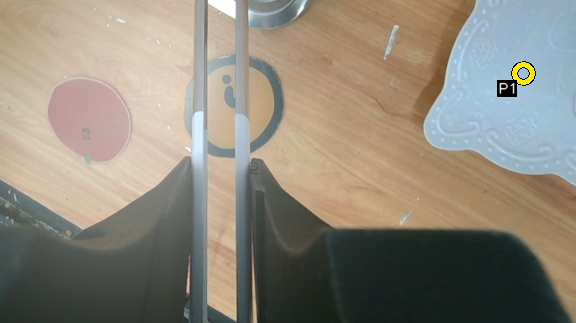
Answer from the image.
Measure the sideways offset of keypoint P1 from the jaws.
right by 20.6 centimetres
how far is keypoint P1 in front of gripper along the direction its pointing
10.7 centimetres
